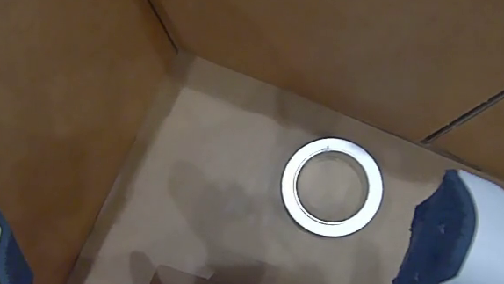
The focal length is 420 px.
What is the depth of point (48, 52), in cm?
13.8
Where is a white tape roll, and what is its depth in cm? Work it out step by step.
Position in the image: (328, 145)
Edge pixels: (281, 187), (383, 187)
Apparent span = 383 - 281 = 102 px
True span ≈ 5.2 cm
Distance from the camera = focal length * true span / apparent span = 420 * 5.2 / 102 = 21.4 cm
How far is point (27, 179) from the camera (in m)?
0.16
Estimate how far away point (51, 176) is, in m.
0.17
